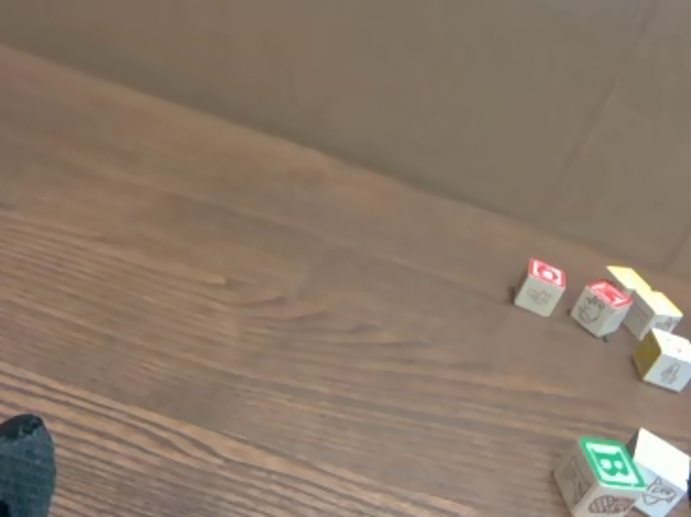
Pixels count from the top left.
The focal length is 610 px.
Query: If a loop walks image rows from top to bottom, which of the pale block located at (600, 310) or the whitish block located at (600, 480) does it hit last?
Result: The whitish block
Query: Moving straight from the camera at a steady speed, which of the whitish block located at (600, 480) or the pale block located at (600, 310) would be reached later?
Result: The pale block
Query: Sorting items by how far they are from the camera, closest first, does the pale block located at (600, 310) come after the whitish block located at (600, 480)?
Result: Yes
